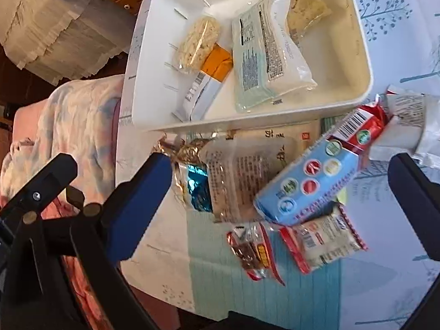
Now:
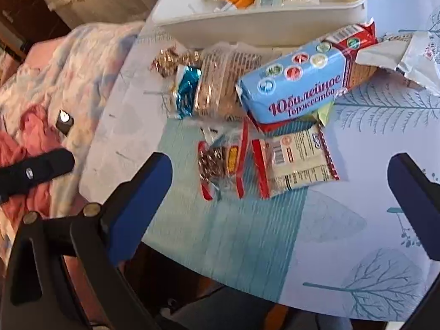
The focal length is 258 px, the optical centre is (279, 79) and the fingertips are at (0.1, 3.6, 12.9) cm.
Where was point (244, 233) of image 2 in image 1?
[296, 300]
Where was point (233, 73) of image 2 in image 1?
[243, 180]
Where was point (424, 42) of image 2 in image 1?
[436, 117]
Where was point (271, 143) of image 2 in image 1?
[299, 231]
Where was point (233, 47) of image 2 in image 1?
[233, 147]
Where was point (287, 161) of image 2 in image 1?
[318, 244]
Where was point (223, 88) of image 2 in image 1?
[238, 196]
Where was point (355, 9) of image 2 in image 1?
[360, 98]
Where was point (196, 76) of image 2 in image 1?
[202, 174]
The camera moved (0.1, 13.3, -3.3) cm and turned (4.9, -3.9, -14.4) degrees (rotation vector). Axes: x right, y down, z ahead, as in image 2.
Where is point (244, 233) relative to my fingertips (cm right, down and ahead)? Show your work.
Same point in image 1: (296, 300)
Lens distortion: too large to triangulate
Estimated depth ≈ 25.6 cm
Right of the camera ≈ -4.0 cm
Down from the camera ≈ 17.7 cm
Offset = (right, down, depth) - fingertips = (-4.0, 17.7, 25.6) - (0.1, 3.6, 12.9) = (-4.1, 14.1, 12.7) cm
Would the fingertips close on that exact spot? no
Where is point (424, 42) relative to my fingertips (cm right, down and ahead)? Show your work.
Same point in image 1: (436, 117)
Lens distortion: too large to triangulate
Estimated depth ≈ 22.2 cm
Right of the camera ≈ 14.1 cm
Down from the camera ≈ -3.6 cm
Offset = (right, down, depth) - fingertips = (14.1, -3.6, 22.2) - (0.1, 3.6, 12.9) = (14.0, -7.2, 9.3) cm
Would the fingertips close on that exact spot? no
